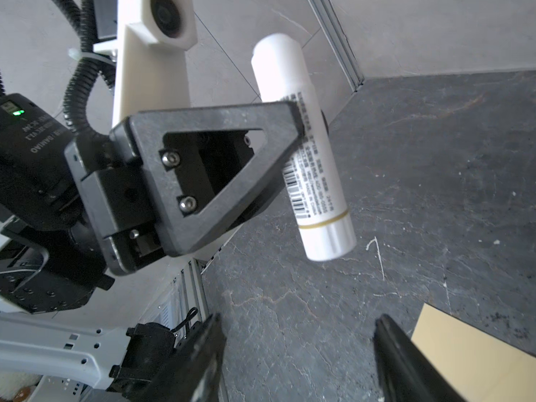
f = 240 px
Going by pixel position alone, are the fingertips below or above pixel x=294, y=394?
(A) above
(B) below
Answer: A
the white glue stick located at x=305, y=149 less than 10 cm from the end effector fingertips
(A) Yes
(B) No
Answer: A
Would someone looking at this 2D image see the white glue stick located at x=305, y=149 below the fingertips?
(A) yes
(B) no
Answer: B
